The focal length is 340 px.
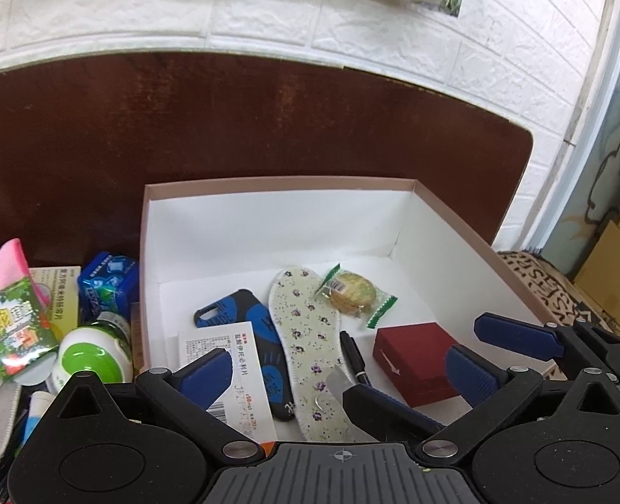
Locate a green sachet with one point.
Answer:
(12,324)

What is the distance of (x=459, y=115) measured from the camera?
1.207ft

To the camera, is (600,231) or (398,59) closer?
(398,59)

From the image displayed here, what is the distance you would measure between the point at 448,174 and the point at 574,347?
32.8 centimetres

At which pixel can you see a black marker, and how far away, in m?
(354, 356), 0.308 m

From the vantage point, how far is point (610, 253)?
83.2 cm

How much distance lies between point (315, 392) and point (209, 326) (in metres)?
0.106

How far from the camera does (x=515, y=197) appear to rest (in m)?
0.600

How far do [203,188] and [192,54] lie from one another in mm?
123

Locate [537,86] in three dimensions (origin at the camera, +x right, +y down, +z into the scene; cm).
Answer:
(38.2, -29.4, 43.9)

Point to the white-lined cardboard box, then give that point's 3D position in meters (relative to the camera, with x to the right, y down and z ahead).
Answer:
[281,183], at (-0.028, -0.067, 0.330)

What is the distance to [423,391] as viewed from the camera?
0.812 ft

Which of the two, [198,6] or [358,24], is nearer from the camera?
[198,6]

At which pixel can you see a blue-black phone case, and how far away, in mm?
(235, 310), 326 mm

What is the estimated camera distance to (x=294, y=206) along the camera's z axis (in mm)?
353

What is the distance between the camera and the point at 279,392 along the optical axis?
0.265 meters

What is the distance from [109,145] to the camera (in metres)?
0.254

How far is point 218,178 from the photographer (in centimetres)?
31.5

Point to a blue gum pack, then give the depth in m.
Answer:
[108, 281], 0.270 m

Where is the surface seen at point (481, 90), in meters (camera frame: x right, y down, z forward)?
(0.241, -0.237, 0.407)

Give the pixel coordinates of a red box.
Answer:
(413, 361)

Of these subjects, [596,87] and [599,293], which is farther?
[599,293]

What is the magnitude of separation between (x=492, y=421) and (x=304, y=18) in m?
0.347
